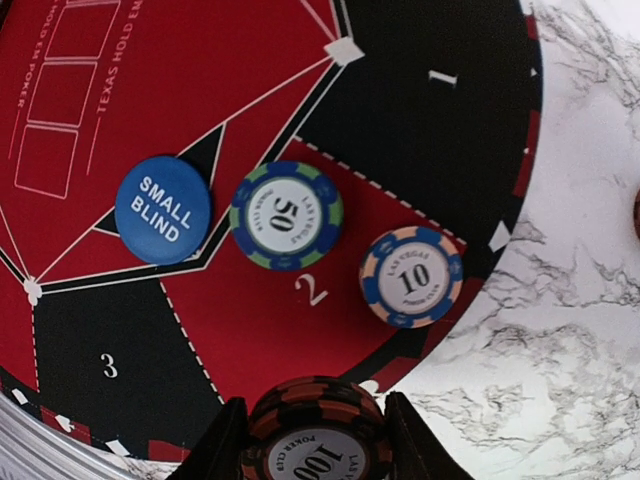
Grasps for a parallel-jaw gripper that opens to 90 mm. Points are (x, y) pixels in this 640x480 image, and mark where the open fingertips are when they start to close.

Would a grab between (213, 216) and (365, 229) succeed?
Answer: Yes

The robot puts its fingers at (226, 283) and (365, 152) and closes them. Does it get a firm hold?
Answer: Yes

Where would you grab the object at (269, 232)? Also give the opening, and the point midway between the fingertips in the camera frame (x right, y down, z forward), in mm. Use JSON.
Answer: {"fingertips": [[266, 142], [312, 285]], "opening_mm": 61, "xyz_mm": [-9, -9, 139]}

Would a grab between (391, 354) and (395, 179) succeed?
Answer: Yes

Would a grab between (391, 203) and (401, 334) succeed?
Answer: Yes

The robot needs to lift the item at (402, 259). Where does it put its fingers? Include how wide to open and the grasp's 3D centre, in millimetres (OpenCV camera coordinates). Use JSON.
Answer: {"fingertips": [[358, 328], [448, 212]], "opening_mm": 62, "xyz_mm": [39, 14, 141]}

